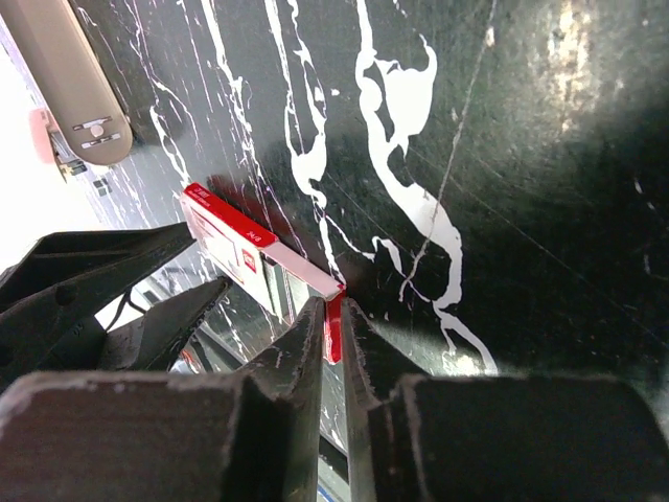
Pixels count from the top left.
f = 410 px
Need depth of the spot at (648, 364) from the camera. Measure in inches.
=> Estimated at 2.9 in.
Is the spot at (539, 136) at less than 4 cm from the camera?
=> Nope
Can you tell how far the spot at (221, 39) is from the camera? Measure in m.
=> Somewhere near 0.132 m.
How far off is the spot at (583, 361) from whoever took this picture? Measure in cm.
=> 8.5 cm or so.
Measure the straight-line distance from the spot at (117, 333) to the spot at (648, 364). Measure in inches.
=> Close to 9.6 in.
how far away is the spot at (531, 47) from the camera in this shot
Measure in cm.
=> It's roughly 6.4 cm from the lens.
